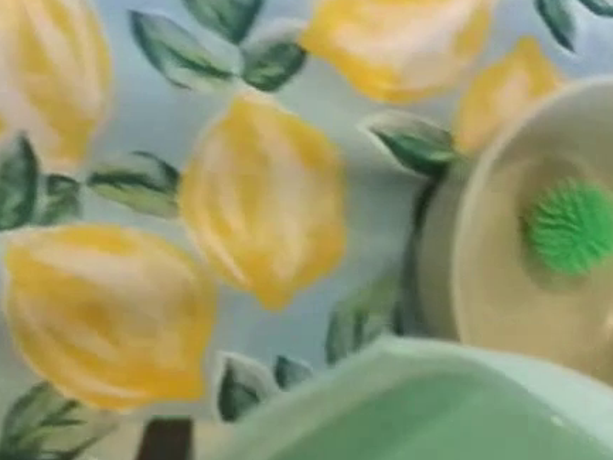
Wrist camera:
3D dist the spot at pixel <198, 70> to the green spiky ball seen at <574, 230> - 169 millimetres.
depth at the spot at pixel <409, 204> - 436 millimetres.
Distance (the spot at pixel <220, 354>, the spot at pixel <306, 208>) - 68 millimetres.
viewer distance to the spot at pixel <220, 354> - 400 millimetres.
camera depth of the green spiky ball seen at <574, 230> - 439 millimetres.
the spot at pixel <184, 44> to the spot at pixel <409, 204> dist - 113 millimetres.
